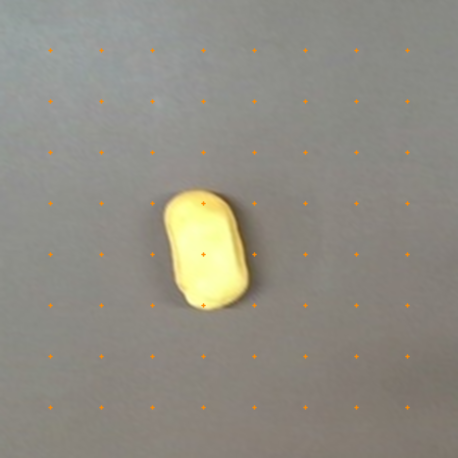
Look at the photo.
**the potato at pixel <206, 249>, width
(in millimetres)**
Roughly 55 mm.

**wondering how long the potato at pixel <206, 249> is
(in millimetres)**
Roughly 91 mm.

